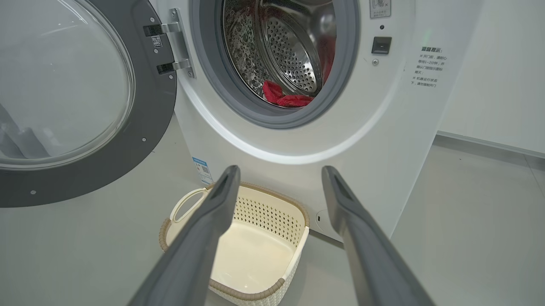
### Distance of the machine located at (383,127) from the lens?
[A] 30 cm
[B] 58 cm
A

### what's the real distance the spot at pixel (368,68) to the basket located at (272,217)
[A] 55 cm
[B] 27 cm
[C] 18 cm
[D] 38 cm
D

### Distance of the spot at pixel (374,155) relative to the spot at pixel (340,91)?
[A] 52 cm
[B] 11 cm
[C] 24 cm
B

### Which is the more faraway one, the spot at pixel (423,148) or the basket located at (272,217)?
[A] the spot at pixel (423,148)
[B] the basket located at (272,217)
B

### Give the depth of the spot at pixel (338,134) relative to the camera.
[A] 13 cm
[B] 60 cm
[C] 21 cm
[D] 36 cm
D

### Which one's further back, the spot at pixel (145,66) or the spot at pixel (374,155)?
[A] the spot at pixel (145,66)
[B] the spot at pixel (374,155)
A

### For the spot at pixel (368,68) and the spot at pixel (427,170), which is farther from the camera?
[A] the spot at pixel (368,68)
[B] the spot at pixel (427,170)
B

